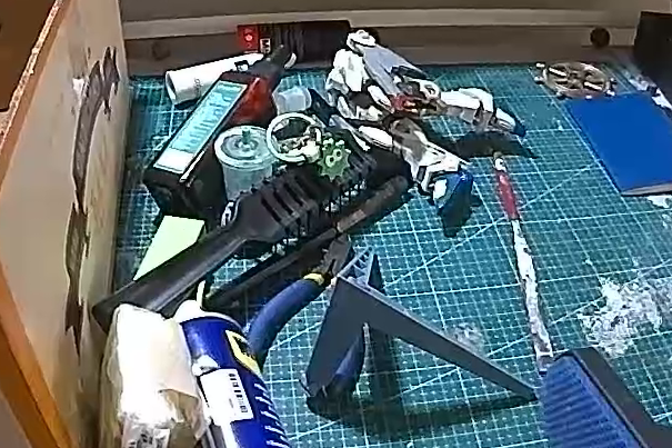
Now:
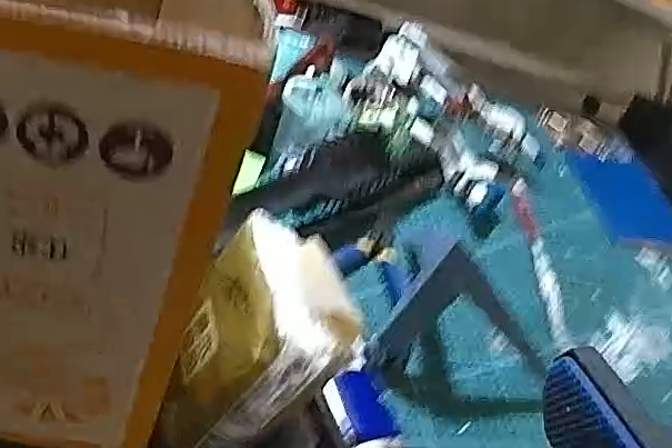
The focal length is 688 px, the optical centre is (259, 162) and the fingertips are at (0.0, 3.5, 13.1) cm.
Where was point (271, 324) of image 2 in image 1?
[118, 408]
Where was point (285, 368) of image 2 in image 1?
[136, 442]
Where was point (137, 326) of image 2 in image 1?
[10, 430]
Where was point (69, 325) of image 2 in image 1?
out of view
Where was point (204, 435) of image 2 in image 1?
out of view
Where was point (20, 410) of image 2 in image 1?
out of view
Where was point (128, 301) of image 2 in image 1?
out of view
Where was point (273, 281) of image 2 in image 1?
[124, 370]
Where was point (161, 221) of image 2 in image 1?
out of view
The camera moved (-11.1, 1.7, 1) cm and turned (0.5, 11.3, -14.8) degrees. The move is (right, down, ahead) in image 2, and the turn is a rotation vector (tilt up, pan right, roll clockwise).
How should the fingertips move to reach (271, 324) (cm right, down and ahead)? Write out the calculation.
Match in image 1: (118, 408)
Lens distortion: significant, but it mostly cancels in the depth
Without the rotation = (118, 408) rotated by (-0.5, -11.3, 14.8) degrees = (-96, 367)
Parallax in x = -96 - 271 = -367 px
Pixels from centre = -96 - 259 = -355 px
Depth = (focal length * move right - pixels from centre * move ahead) / parallax = (688 * (-11.1) - (-355) * 1) / (-367) = (-7636.8 - (-355)) / (-367) = -7281.8 / (-367) = 19.8 cm
Right of the camera = (x - centre x) * depth / focal length = (271 - 259) * 19.8 / 688 = 0.3 cm
Down from the camera = (y - centre y) * depth / focal length = (324 - 162) * 19.8 / 688 = 4.7 cm
Offset = (right, down, depth) - fingertips = (0.3, 4.7, 19.8) - (0.0, 3.5, 13.1) = (0.3, 1.2, 6.7) cm
Would the fingertips close on that exact spot? no
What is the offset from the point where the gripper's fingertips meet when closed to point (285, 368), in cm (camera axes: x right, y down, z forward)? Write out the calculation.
Match in image 1: (136, 442)
Lens distortion: significant, but it mostly cancels in the depth
Without the rotation = (136, 442) rotated by (-0.5, -11.3, 14.8) degrees = (-86, 406)
Parallax in x = -86 - 285 = -371 px
Pixels from centre = -86 - 259 = -345 px
Depth = (focal length * move right - pixels from centre * move ahead) / parallax = (688 * (-11.1) - (-345) * 1) / (-371) = (-7636.8 - (-345)) / (-371) = -7291.8 / (-371) = 19.7 cm
Right of the camera ~ 0.8 cm
Down from the camera ~ 6.1 cm
Offset = (right, down, depth) - fingertips = (0.8, 6.1, 19.7) - (0.0, 3.5, 13.1) = (0.8, 2.6, 6.6) cm
Would the fingertips close on that exact spot? no
